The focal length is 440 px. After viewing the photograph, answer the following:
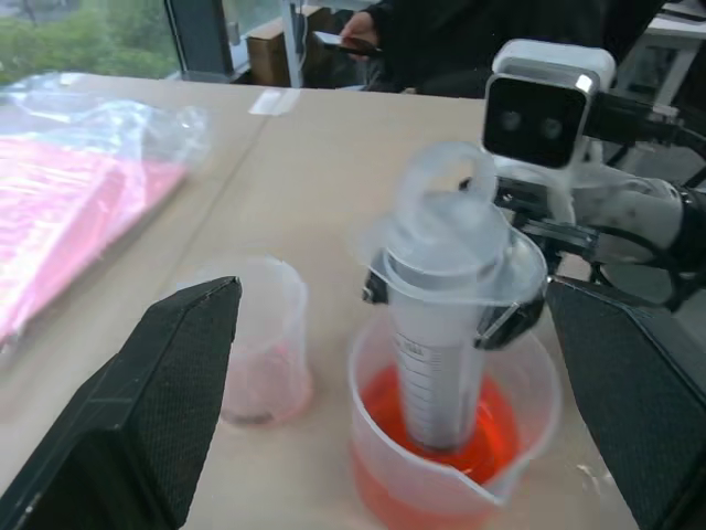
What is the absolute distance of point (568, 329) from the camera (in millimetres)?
92

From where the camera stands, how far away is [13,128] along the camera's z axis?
495mm

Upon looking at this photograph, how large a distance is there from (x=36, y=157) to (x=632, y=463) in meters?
0.567

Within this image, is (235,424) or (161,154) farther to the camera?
(161,154)

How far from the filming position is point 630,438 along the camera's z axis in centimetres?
7.1

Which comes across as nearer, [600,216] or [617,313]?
[617,313]

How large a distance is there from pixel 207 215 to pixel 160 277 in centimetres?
9.1

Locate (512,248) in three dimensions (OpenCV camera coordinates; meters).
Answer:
(0.054, -0.006, 0.147)

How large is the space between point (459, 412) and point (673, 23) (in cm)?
127.0

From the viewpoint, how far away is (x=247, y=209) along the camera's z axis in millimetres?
439

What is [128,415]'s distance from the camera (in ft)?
0.185

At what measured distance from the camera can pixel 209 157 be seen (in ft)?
1.701

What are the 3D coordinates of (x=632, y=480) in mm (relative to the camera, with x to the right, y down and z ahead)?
(45, 35, 70)

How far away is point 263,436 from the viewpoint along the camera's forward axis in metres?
0.259

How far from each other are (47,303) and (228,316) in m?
0.324

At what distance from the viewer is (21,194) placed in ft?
1.346

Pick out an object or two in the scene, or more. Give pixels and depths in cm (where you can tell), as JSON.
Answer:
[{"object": "person", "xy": [441, 34], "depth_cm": 90.4}, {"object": "smaller clear cup", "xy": [259, 342]}, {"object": "red liquid", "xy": [488, 427], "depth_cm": 23.4}]

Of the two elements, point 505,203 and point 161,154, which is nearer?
point 505,203
